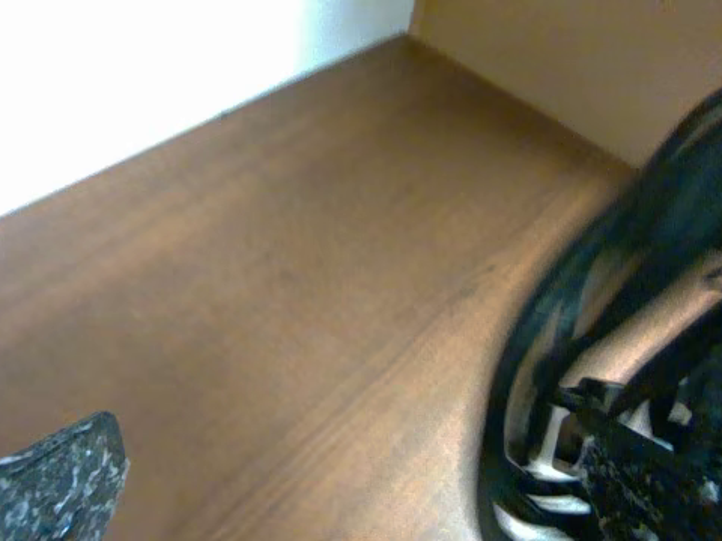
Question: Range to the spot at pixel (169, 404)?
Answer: 433 mm

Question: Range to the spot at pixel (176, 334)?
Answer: 475 mm

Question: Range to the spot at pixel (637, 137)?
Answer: 776 mm

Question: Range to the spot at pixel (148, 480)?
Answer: 393 mm

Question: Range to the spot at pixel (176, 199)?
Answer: 581 mm

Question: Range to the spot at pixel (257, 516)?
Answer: 390 mm

